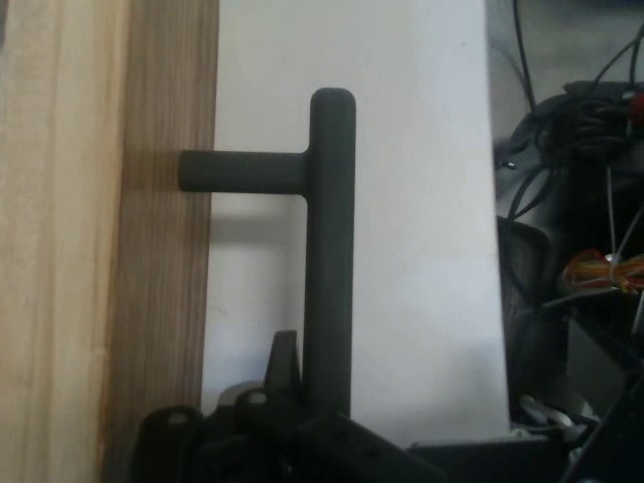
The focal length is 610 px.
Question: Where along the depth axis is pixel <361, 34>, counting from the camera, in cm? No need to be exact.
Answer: Close to 26cm.

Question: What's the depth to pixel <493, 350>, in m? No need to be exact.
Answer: Close to 0.24m.

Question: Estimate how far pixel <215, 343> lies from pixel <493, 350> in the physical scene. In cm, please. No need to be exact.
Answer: Best guess: 11cm.

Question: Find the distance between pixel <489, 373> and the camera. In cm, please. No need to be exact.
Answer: 24cm, roughly.

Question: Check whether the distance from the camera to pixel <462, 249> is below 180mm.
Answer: no

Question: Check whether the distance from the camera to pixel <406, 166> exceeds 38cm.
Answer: no

